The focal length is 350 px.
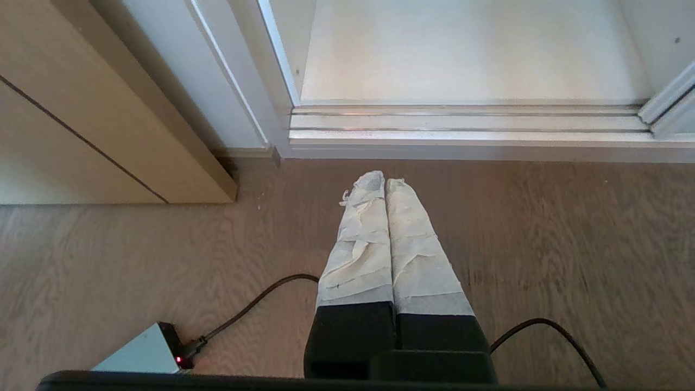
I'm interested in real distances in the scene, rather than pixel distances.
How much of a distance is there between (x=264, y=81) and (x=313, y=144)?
0.675ft

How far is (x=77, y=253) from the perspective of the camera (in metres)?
0.78

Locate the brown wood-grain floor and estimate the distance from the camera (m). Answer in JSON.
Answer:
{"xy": [542, 228], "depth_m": 0.741}

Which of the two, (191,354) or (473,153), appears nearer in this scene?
(191,354)

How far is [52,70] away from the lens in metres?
0.43

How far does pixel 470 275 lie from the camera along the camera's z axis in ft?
2.33

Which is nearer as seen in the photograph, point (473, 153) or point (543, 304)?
point (543, 304)

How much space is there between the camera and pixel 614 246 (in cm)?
71.4

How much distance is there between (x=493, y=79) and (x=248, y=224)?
65.2 centimetres

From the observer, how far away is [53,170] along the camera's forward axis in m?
0.67

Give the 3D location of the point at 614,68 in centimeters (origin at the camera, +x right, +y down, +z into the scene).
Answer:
(61.3, -30.3, 80.7)

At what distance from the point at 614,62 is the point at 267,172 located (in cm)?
84.8

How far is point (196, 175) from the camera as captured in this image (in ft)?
2.19

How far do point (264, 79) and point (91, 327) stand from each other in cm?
60.8

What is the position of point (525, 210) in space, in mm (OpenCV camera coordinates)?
(380, 22, 760)

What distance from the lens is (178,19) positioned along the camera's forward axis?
484 mm

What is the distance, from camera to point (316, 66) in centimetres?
87.6

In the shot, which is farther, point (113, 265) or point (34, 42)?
point (113, 265)
